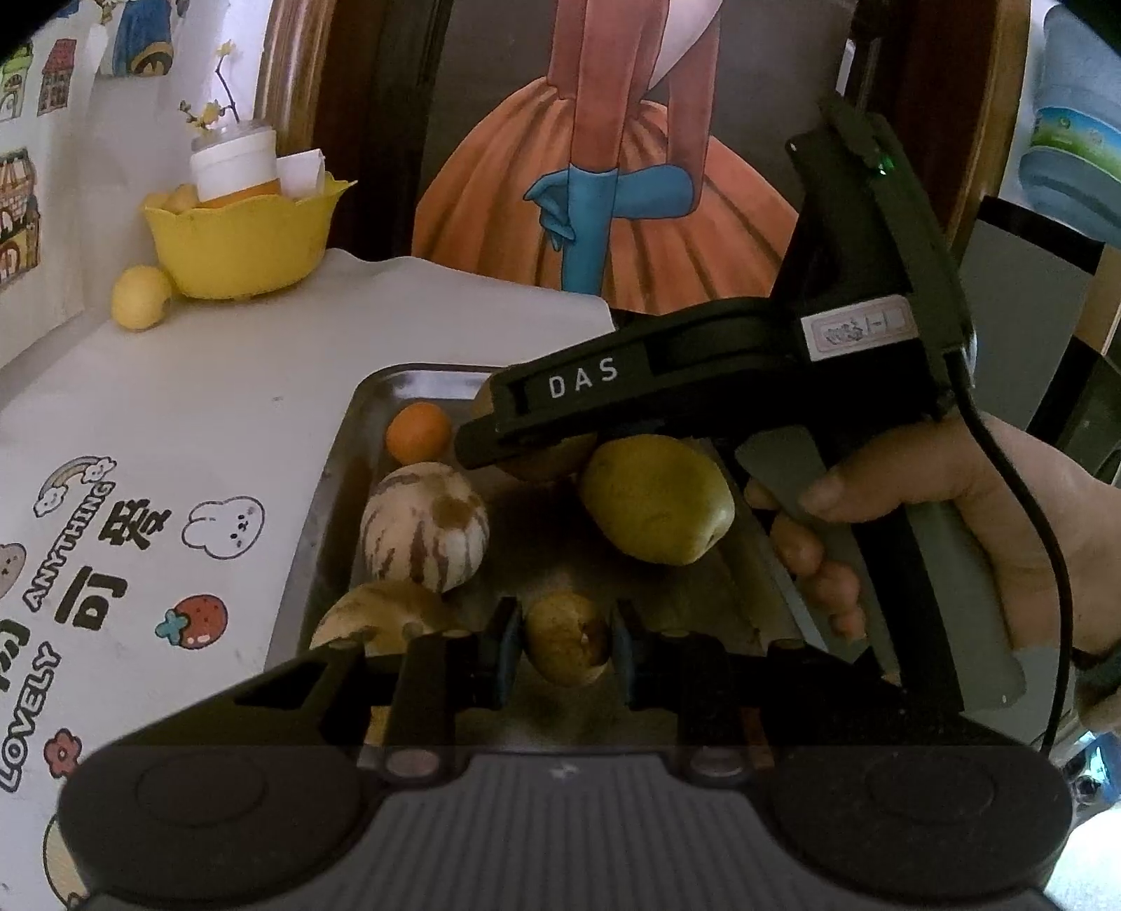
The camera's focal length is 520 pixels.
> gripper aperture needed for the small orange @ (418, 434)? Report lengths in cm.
3.3 cm
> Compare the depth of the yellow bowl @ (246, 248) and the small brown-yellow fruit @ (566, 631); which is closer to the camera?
The small brown-yellow fruit
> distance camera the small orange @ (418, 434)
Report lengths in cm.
24.1 cm
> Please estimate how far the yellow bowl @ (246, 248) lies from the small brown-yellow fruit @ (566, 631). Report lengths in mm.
402 mm
